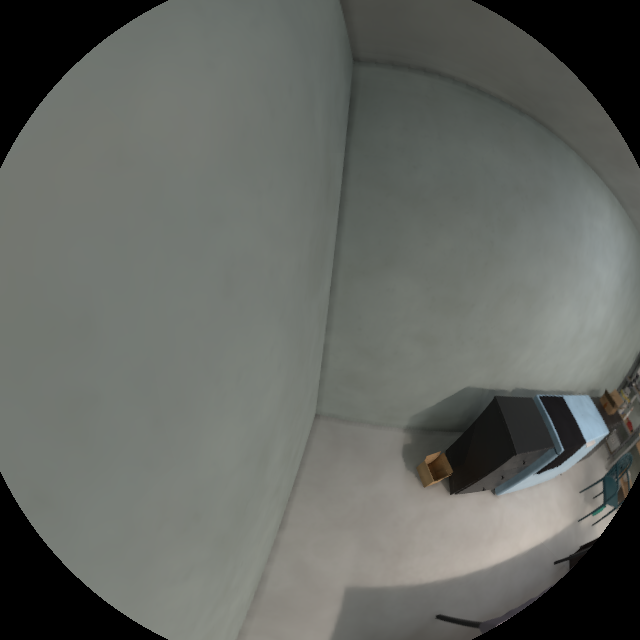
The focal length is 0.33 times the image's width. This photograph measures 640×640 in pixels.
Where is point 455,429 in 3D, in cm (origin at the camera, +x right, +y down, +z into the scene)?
(137.7, 111.3, 166.4)

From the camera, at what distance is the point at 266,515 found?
0.595 metres

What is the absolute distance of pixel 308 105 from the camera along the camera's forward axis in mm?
302

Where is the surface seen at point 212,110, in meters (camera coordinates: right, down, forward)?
(-0.104, -0.202, 0.115)

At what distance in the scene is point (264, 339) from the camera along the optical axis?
39.9 centimetres

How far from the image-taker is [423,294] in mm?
1137

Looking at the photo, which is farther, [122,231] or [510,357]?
[510,357]

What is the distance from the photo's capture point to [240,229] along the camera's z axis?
242mm

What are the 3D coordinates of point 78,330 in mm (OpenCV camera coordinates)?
(-149, 6, 70)

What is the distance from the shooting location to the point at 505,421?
89.4 cm

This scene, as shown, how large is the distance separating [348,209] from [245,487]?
1.206 meters

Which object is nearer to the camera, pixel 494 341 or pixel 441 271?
pixel 441 271

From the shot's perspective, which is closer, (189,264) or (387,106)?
(189,264)

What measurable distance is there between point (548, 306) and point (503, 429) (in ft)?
3.055

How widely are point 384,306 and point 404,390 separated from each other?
75.2 cm

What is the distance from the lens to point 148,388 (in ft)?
0.449

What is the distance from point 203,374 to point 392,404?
1719mm

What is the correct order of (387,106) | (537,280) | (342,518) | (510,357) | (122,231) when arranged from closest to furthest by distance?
(122,231) → (387,106) → (537,280) → (342,518) → (510,357)

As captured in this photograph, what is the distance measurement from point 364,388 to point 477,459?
1103 mm

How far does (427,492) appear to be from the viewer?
3.875ft

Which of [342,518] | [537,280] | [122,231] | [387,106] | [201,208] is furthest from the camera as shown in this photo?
[342,518]

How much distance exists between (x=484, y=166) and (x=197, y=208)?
1.331 meters

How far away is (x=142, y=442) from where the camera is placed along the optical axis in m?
0.123
